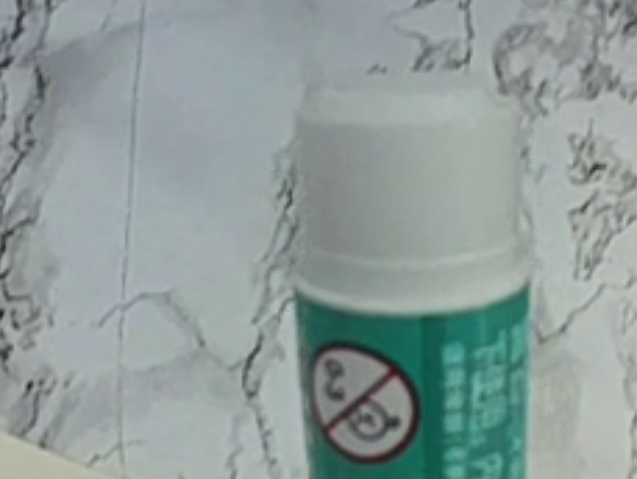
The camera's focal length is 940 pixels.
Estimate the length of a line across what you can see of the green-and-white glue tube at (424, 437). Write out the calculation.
Real size ≈ 1.8 cm
Edge pixels: (310, 437), (524, 437)
Size in pixels = 524 - 310 = 214 px
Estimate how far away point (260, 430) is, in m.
0.236
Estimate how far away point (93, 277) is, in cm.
24.0
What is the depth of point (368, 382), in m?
0.072
